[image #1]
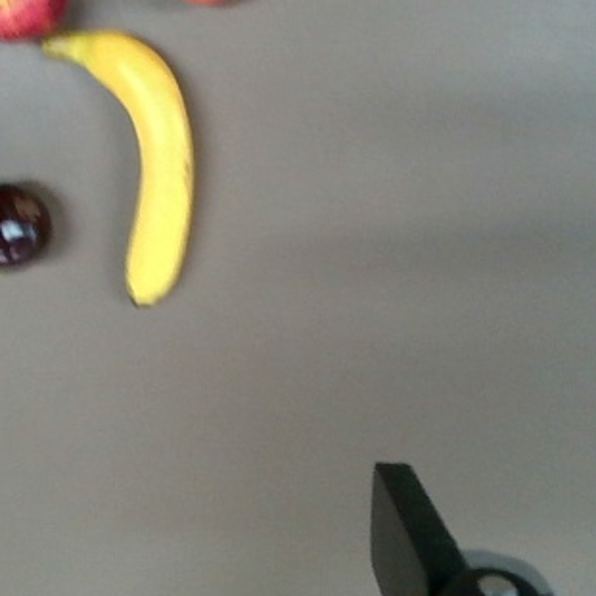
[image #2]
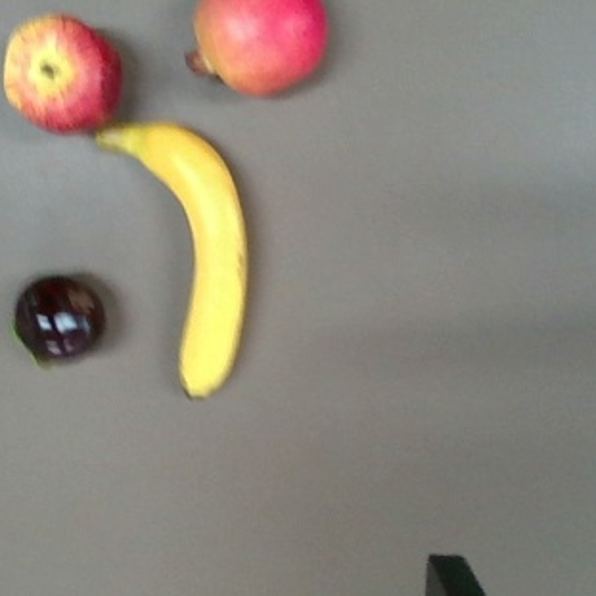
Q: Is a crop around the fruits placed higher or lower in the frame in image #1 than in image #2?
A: higher
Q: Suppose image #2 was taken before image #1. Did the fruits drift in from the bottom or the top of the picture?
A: the bottom
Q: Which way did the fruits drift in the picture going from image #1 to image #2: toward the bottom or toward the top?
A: toward the bottom
